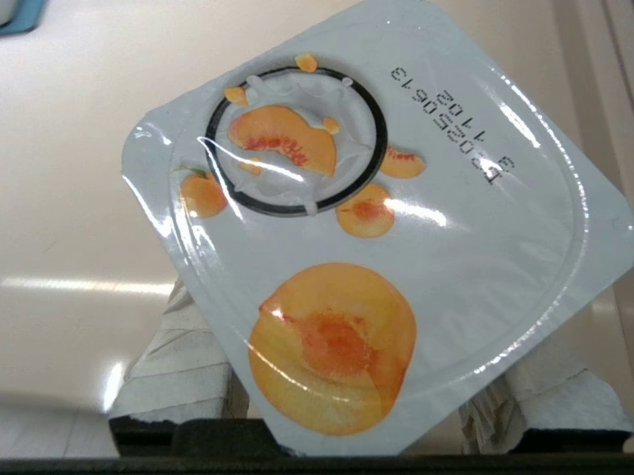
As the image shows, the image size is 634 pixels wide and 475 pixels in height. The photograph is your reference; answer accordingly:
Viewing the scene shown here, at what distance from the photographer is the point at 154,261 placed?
267 millimetres

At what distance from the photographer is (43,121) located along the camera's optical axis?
33.5cm

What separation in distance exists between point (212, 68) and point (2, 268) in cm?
20.5

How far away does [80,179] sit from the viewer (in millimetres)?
304

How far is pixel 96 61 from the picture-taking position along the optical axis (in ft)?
1.17

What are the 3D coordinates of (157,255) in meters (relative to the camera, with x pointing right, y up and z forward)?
(-0.101, -0.011, 0.269)

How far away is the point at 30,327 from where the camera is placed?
0.26m

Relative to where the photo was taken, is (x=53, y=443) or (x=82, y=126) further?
(x=82, y=126)

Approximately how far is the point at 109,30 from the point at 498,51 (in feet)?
1.05

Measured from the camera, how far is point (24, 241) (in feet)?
0.94

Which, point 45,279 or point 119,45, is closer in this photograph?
point 45,279

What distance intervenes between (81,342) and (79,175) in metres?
0.12

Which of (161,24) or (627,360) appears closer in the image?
(627,360)

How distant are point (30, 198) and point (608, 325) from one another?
0.37m

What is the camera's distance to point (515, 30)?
1.023 ft

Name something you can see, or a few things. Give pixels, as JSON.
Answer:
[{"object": "cup", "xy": [378, 244]}]

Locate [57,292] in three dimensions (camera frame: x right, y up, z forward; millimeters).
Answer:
(-163, -35, 266)

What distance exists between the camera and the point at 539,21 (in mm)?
313
